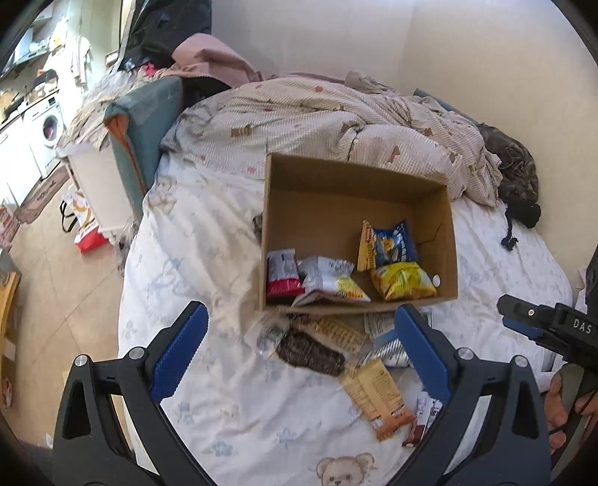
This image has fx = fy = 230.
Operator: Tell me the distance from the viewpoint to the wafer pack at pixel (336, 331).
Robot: ~29.8 cm.
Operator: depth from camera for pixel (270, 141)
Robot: ~56.7 cm.
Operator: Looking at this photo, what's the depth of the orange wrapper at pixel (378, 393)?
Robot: ~23.1 cm.
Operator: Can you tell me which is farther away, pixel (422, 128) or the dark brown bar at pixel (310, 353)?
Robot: Pixel (422, 128).
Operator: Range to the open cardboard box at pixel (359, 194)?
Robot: ~37.3 cm.
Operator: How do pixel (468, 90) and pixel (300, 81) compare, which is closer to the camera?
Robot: Pixel (300, 81).
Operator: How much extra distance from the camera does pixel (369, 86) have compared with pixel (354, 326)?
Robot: ~75.5 cm.
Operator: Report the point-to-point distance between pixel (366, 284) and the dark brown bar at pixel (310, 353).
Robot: ~14.1 cm.
